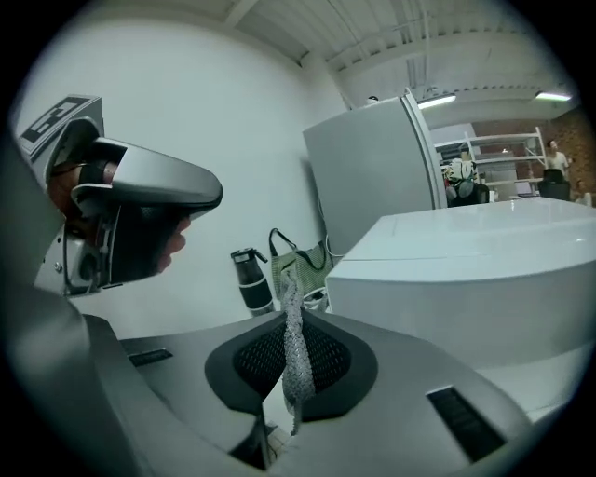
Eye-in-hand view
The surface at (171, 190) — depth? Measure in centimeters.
6.8 cm.
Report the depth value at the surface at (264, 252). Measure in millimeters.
609 mm.
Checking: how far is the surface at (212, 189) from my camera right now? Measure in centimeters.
9.7 cm.
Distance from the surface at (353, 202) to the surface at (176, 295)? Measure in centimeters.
81.5 cm.
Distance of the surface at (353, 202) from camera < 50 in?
Yes.
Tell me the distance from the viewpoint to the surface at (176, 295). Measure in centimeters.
34.4 cm.
